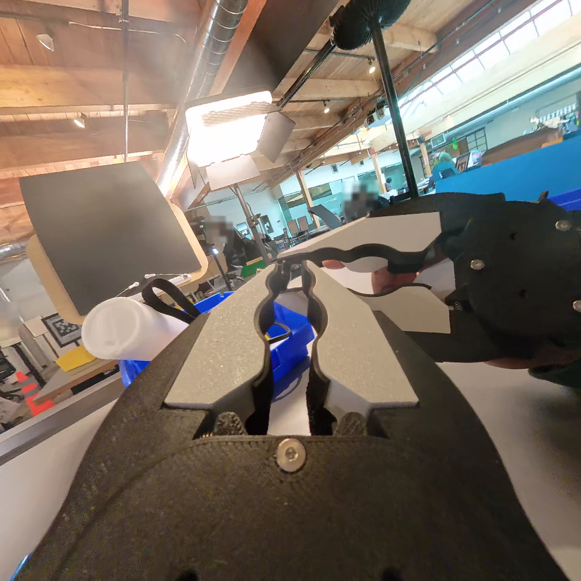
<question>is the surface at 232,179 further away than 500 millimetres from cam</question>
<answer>Yes</answer>
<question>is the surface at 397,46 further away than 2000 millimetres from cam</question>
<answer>Yes</answer>
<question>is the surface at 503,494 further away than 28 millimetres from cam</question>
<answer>Yes</answer>
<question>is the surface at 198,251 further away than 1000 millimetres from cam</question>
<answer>No</answer>
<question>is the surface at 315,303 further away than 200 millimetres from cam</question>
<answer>No</answer>
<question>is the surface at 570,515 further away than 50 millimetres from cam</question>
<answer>Yes</answer>
